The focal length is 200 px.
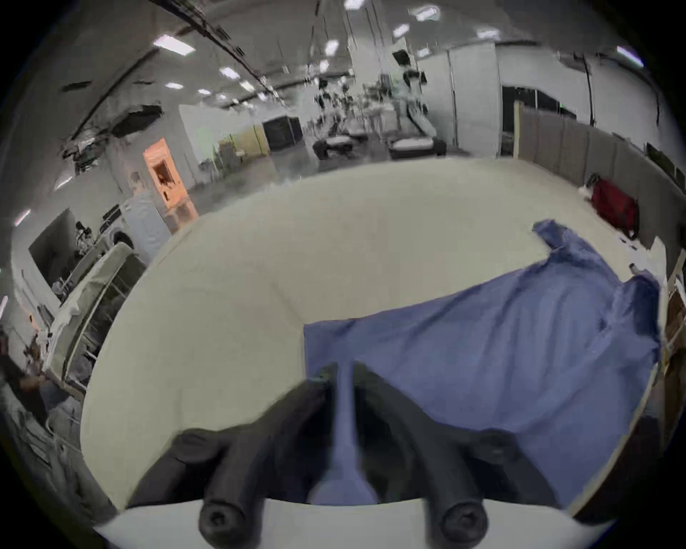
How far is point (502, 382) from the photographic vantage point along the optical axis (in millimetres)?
132

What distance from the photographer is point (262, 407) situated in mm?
183

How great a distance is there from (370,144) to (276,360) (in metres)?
4.656

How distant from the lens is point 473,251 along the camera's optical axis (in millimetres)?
305

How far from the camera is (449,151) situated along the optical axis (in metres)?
2.603

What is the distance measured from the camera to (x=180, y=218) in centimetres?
314.3

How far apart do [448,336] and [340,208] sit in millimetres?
421

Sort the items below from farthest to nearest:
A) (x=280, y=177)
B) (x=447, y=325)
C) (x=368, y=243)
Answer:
(x=280, y=177)
(x=368, y=243)
(x=447, y=325)

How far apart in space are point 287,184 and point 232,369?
803mm

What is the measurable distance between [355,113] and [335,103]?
1202 millimetres

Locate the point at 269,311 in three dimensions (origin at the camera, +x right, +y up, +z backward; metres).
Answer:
(-0.112, -0.055, -0.290)

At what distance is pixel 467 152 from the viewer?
7.812ft

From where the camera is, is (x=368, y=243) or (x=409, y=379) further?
(x=368, y=243)

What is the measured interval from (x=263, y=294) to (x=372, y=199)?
37.4 cm

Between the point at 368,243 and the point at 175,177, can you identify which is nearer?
the point at 368,243

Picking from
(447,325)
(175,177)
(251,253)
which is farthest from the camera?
(175,177)

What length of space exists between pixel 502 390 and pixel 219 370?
33.0cm

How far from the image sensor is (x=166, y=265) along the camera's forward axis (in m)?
0.526

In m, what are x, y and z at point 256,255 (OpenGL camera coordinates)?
(-0.193, 0.044, -0.422)

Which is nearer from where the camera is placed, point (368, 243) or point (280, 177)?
point (368, 243)

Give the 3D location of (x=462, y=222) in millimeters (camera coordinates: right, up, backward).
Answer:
(251, 112, -375)

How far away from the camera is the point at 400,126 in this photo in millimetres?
3678

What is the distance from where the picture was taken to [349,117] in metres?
3.708
